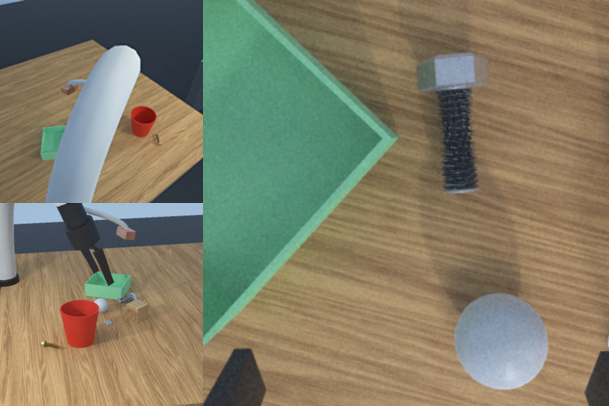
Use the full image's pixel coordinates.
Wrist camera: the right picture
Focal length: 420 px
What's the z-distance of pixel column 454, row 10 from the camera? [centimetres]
~17.7 centimetres
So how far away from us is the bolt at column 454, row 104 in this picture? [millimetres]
~165 millimetres
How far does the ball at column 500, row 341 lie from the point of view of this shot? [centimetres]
~15.9 centimetres
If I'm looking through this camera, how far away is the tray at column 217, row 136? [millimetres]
~188 millimetres
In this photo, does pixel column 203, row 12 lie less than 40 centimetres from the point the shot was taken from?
yes
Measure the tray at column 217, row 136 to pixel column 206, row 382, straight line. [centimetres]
~12.4 centimetres
